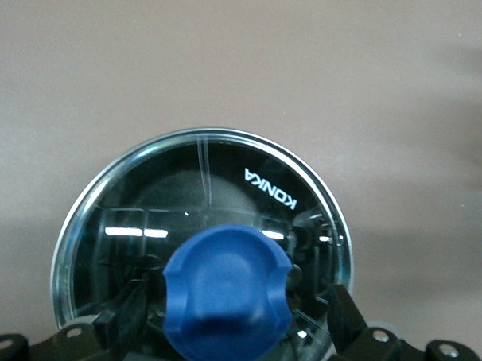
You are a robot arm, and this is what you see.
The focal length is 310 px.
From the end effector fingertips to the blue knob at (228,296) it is 3 centimeters.
